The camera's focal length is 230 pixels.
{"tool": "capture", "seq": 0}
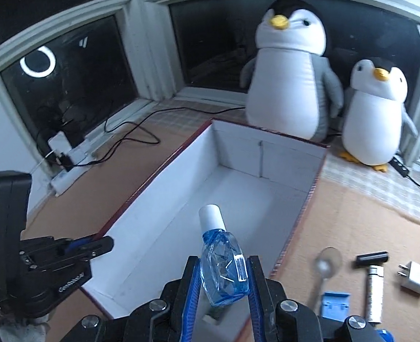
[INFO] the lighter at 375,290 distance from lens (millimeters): 202
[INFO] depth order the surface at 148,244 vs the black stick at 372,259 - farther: surface at 148,244
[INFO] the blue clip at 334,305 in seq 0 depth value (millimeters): 210
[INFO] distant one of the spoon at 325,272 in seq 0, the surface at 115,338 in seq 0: spoon at 325,272 in seq 0
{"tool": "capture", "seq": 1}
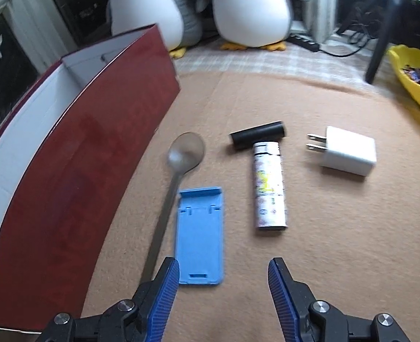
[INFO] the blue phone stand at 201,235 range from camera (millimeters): 170
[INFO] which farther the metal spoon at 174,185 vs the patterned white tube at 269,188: metal spoon
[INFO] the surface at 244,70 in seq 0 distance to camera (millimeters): 459
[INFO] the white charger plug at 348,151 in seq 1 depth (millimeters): 165
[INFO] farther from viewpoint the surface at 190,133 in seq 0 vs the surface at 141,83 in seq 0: surface at 141,83 in seq 0
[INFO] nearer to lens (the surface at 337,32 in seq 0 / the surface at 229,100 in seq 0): surface at 337,32 in seq 0
